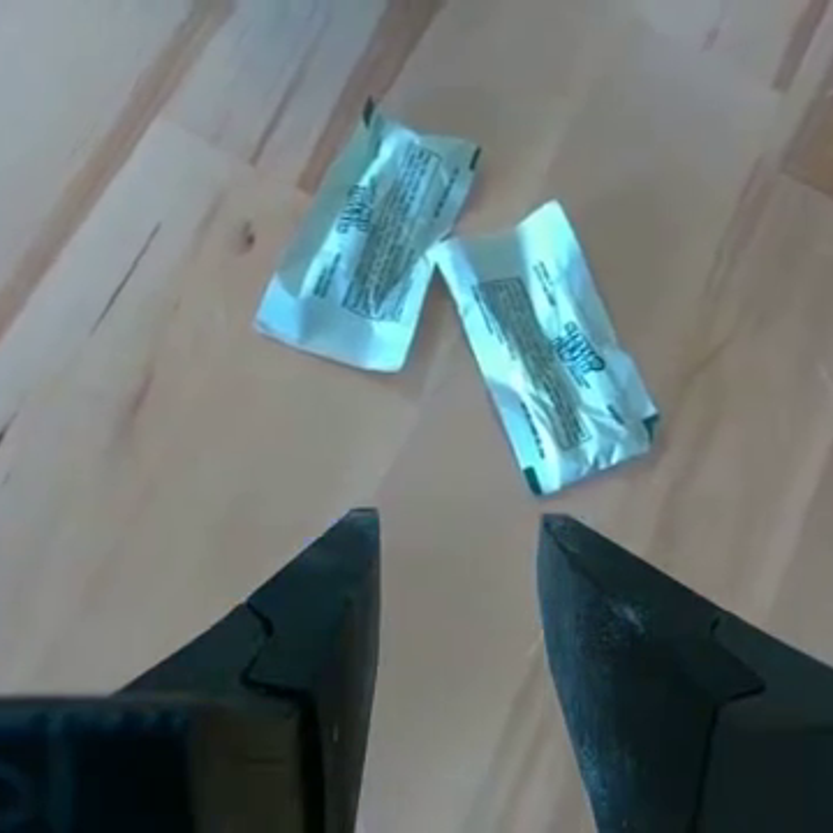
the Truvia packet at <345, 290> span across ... 0.031 m.
